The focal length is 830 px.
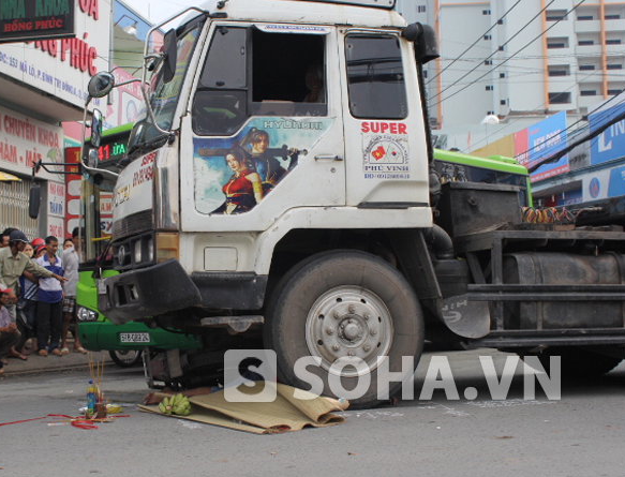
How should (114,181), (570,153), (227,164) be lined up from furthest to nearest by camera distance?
(570,153) > (114,181) > (227,164)

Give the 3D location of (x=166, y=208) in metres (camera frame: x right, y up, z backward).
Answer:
(-1.04, 0.21, -5.94)

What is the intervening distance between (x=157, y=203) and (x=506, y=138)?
1485 inches

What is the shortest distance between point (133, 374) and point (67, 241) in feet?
11.0

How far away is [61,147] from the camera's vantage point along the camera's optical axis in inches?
698

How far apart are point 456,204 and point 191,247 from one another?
245 cm

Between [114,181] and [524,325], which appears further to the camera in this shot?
[114,181]

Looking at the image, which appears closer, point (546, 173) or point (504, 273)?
point (504, 273)

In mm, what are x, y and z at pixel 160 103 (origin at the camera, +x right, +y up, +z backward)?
(-1182, 1049, -6472)

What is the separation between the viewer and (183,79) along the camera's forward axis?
20.2 ft

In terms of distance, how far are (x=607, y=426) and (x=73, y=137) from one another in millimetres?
15547

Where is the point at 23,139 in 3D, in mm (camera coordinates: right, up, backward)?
(-5663, 1929, -16297)

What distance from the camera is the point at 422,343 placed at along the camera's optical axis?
647 cm

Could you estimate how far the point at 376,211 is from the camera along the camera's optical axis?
635 centimetres

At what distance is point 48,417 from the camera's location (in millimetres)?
6370

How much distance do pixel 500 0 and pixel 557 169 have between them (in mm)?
44023

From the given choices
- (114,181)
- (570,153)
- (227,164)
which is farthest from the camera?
(570,153)

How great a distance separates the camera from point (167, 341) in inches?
355

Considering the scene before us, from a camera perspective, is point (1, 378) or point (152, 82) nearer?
point (152, 82)

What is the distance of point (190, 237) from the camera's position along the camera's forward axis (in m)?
6.01

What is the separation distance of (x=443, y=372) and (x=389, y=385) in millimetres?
3122

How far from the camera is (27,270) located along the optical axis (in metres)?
11.6

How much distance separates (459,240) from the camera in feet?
23.5
